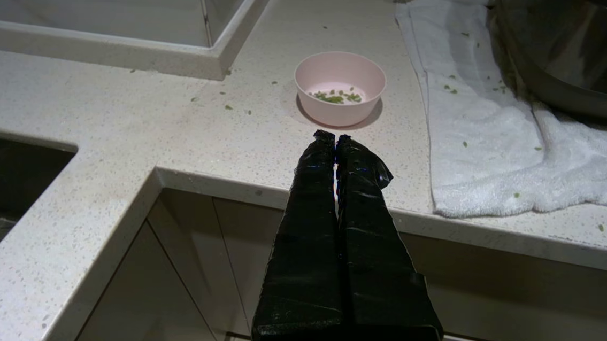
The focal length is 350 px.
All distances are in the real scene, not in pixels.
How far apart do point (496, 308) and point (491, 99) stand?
0.31 m

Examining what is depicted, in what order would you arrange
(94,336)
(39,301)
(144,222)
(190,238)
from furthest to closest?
1. (190,238)
2. (144,222)
3. (94,336)
4. (39,301)

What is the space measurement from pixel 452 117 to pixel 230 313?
644 mm

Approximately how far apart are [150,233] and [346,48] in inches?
16.29

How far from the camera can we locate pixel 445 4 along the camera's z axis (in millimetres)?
669

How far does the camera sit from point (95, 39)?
501 mm

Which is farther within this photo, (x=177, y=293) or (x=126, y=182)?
(x=177, y=293)

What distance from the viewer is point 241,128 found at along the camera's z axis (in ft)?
1.47

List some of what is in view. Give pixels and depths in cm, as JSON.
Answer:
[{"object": "small pink bowl", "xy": [339, 86], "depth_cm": 50.8}]

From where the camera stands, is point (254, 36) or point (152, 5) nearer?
point (152, 5)

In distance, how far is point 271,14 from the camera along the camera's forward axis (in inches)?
25.91

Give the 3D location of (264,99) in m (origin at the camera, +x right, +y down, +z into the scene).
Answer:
(-0.054, -0.098, 0.490)

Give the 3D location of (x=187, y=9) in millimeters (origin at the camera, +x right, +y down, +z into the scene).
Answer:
(-150, -208, 455)

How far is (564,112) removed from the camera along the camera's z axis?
468mm

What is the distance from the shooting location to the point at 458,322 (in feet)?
1.94

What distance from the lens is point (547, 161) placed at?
41.4cm

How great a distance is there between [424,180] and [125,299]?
37.7 centimetres

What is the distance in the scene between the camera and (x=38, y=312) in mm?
289
